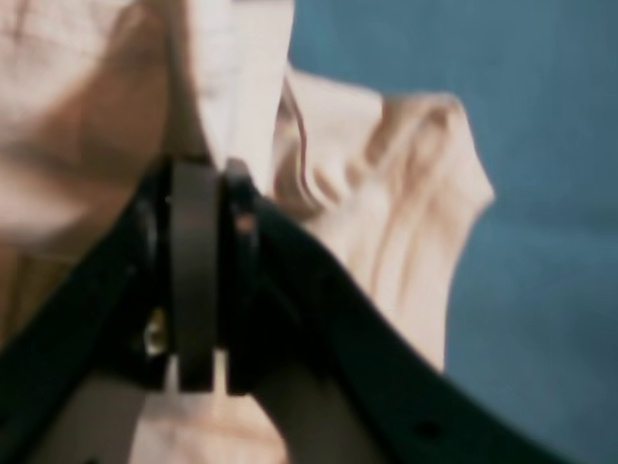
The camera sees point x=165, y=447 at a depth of 19 cm.
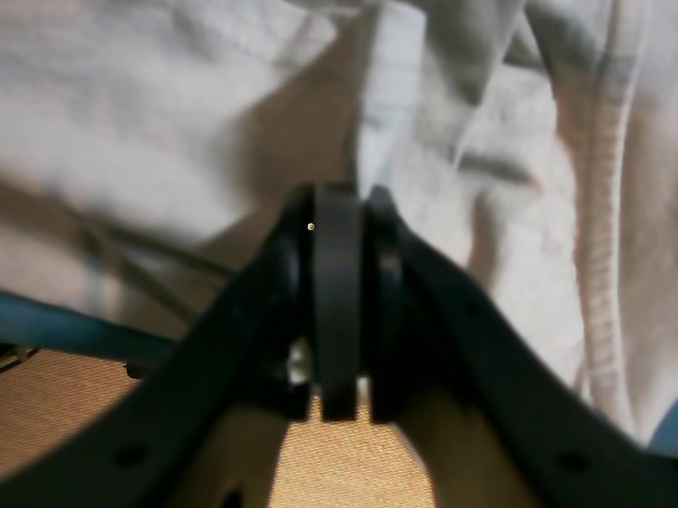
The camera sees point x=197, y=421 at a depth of 6 cm.
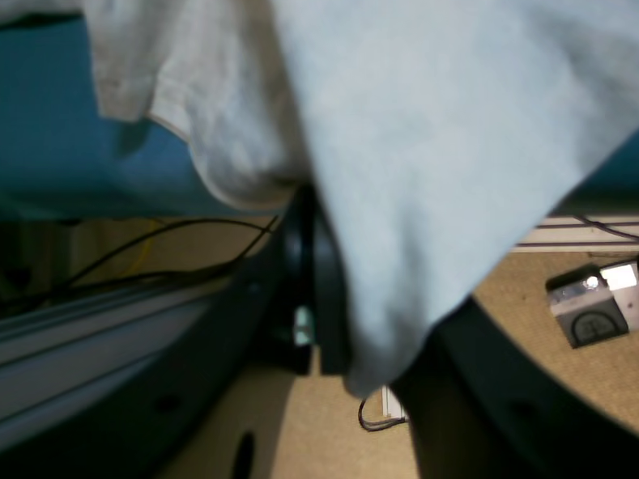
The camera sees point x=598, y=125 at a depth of 8 cm.
